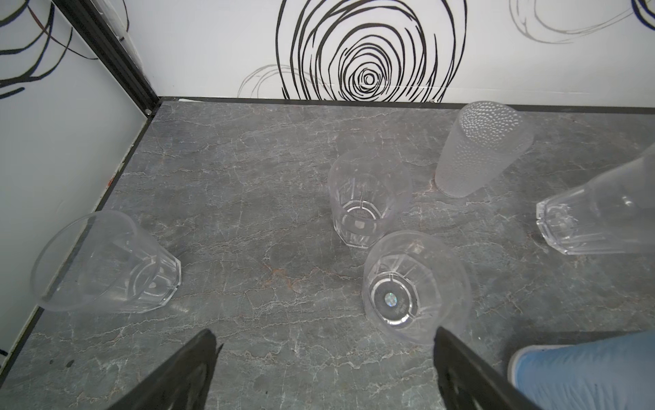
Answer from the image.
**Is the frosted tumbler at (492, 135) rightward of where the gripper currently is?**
Yep.

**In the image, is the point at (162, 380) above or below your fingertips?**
Below.

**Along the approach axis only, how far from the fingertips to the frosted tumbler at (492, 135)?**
21.1 cm.

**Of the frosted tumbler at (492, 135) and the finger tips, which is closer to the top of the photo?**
The frosted tumbler at (492, 135).

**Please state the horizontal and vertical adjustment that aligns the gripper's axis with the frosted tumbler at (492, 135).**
Right: 19.9 cm, up: 3.9 cm.

